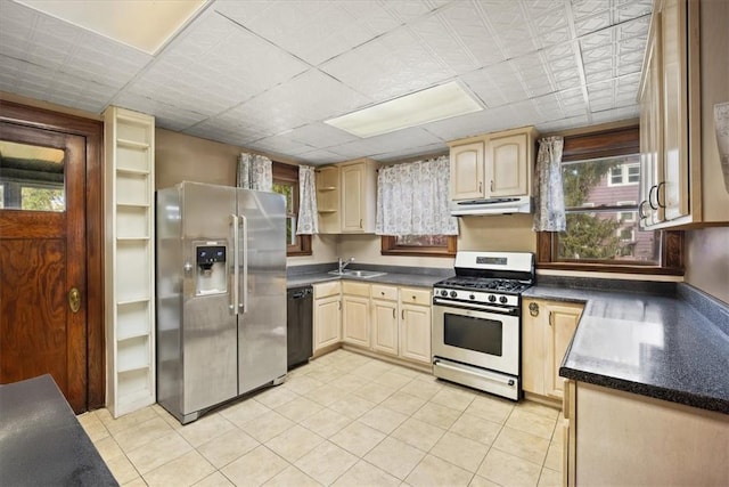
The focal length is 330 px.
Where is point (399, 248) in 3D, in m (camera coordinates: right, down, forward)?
(0.46, 0.06, 4.36)

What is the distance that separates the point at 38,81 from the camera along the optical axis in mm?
2090

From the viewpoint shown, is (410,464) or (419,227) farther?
(419,227)

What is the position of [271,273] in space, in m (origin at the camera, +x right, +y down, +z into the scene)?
(-0.86, 0.27, 3.05)

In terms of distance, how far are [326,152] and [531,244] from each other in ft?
8.02

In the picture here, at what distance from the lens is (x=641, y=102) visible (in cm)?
215

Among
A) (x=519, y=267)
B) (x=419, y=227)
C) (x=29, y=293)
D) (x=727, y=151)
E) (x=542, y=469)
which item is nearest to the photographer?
(x=727, y=151)

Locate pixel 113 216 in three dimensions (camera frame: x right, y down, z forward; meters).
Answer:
(-1.92, -0.21, 2.53)

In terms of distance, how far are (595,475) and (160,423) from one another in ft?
9.03

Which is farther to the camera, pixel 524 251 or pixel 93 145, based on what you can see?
pixel 524 251

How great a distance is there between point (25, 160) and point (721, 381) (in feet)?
13.0

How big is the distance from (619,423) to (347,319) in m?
3.06

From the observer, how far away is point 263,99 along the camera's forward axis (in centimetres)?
239

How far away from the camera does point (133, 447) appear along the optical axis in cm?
220

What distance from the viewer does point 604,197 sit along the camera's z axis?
3.00 meters

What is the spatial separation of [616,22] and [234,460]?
317 cm

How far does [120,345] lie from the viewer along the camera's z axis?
106 inches

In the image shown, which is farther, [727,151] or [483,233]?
[483,233]

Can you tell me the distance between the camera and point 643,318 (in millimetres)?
1932

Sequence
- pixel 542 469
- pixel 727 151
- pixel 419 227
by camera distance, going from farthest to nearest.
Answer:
pixel 419 227 → pixel 542 469 → pixel 727 151

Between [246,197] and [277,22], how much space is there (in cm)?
157

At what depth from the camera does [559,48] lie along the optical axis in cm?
176

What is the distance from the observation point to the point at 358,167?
4230 millimetres
